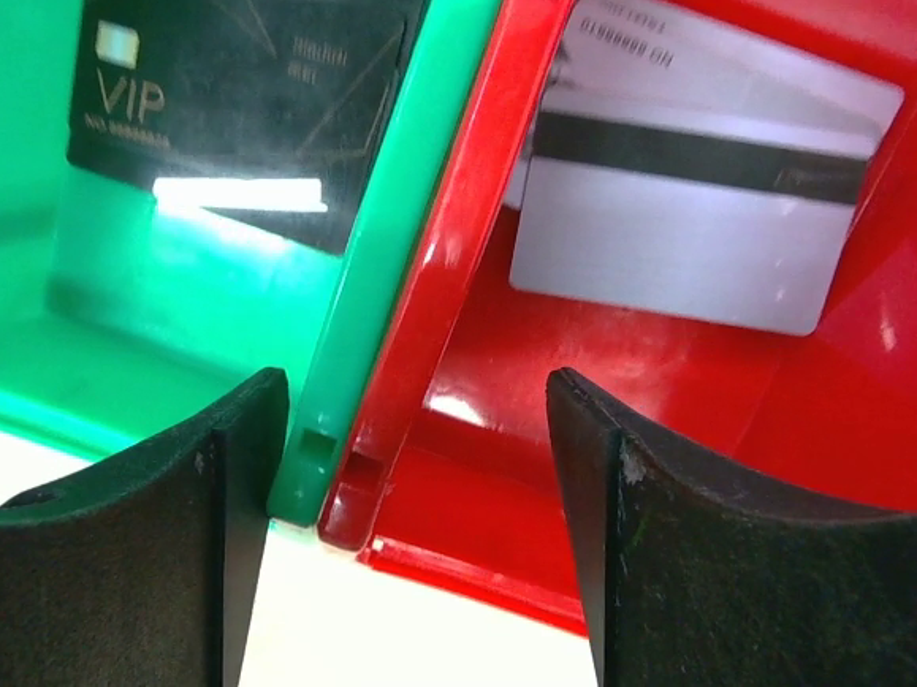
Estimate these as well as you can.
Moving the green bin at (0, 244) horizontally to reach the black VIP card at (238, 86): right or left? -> Right.
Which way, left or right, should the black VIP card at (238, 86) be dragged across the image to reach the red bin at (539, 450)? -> Right.
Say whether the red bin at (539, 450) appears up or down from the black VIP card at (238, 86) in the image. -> Down.
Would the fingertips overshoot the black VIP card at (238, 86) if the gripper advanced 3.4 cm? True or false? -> False.
